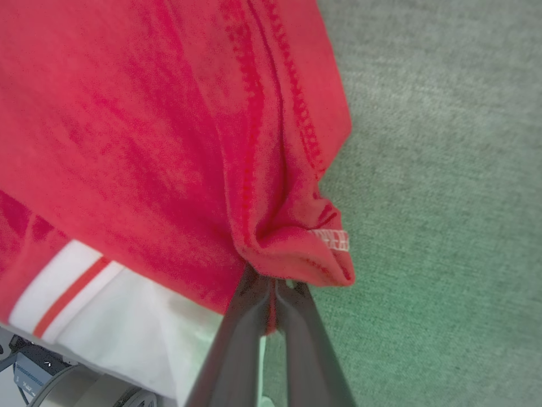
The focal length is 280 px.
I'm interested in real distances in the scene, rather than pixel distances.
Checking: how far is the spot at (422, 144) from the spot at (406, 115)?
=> 1.0 cm.
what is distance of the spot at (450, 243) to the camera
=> 8.6 cm.
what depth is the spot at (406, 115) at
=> 7.8 cm.
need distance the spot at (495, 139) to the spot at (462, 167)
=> 1.1 cm.
